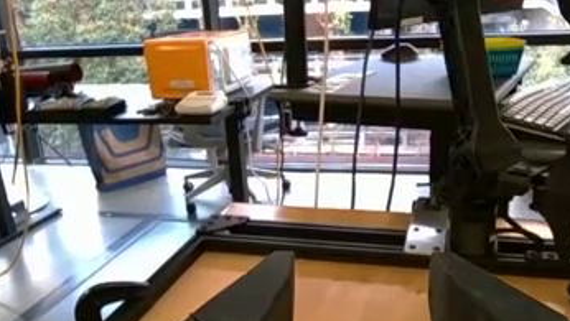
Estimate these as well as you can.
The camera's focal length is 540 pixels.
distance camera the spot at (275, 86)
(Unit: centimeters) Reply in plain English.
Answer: Measured from the camera, the spot at (275, 86) is 116 centimeters away.
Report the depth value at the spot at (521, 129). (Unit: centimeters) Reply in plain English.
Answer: The depth of the spot at (521, 129) is 94 centimeters.
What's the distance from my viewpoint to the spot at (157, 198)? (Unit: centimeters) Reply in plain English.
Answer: The range from the camera to the spot at (157, 198) is 336 centimeters.
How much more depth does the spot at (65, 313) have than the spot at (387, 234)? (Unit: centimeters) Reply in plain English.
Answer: The spot at (65, 313) is more remote from the camera than the spot at (387, 234) by 147 centimeters.
